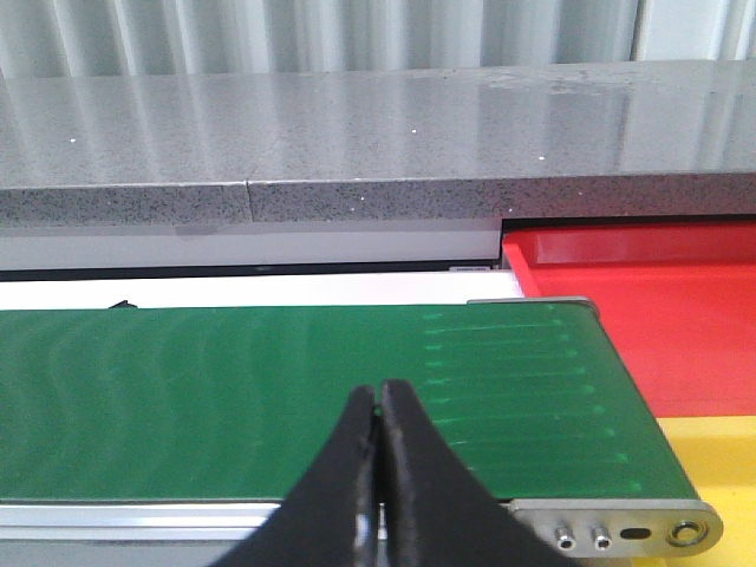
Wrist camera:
**How far must the arm move sideways so the gripper is aligned with the glossy red tray at pixel <662, 320>? Give it in inches.**
right 9

**Shift needed to aim at the yellow tray at pixel <709, 474>, excluding any forward motion? Give it in inches.**
right 7, then down 6

**Tell me the along-axis distance from the gripper's tips to the yellow tray at pixel <709, 474>. Give it in inches.**
6

**How far must the jaws travel forward to reach the level of the glossy red tray at pixel <662, 320>? Give it in inches.**
13

